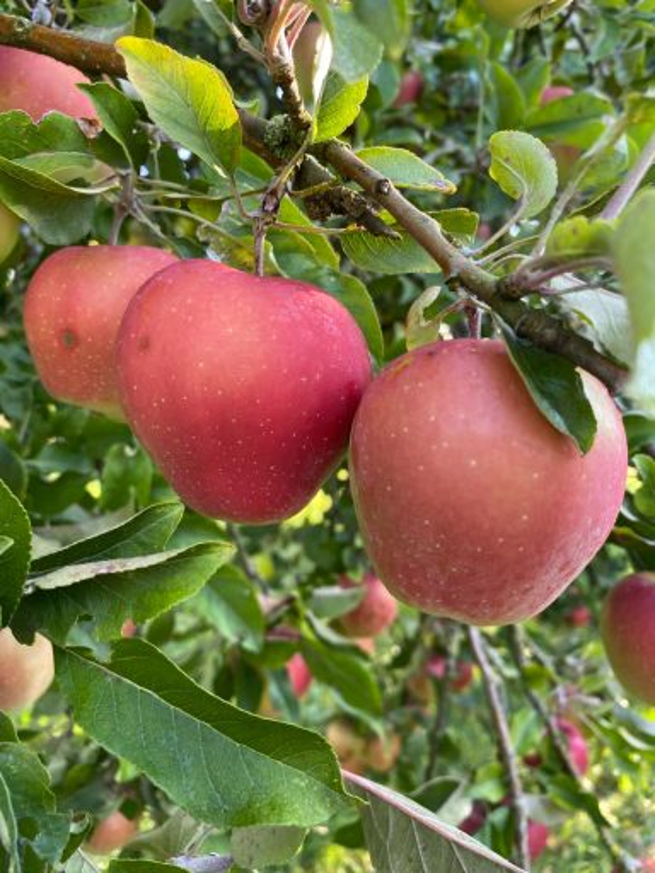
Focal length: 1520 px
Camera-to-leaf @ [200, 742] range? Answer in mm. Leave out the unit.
430
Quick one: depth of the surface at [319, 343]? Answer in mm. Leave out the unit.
431
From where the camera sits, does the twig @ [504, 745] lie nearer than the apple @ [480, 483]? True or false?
false
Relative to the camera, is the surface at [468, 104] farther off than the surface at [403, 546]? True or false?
true
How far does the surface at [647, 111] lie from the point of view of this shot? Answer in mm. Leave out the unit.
381
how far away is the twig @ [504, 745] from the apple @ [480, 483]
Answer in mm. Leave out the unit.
408
